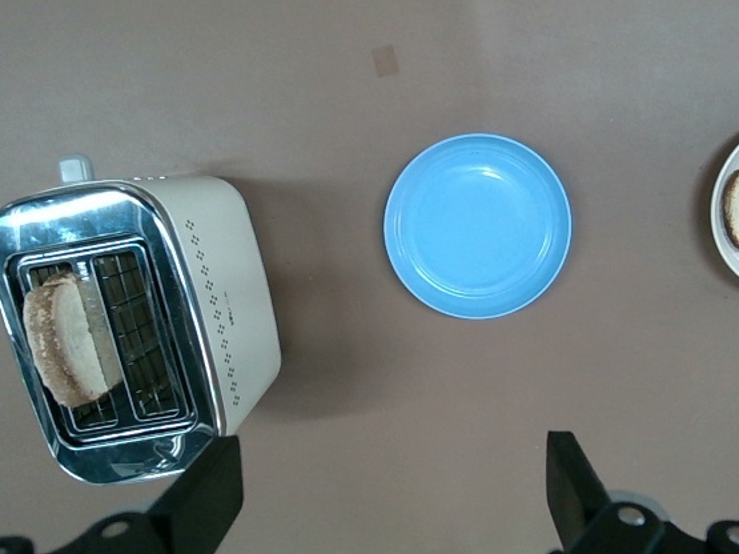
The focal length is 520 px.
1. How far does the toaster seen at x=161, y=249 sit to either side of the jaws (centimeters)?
Left: 19.8 cm
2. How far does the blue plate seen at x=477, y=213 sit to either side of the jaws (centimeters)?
Right: 6.1 cm
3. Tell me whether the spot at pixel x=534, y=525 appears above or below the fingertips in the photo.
Below
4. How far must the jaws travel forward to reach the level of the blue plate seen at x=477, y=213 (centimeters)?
About 40.7 cm
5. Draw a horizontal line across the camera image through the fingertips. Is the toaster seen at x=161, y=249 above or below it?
Above
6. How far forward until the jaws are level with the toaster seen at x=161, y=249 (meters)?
About 0.237 m
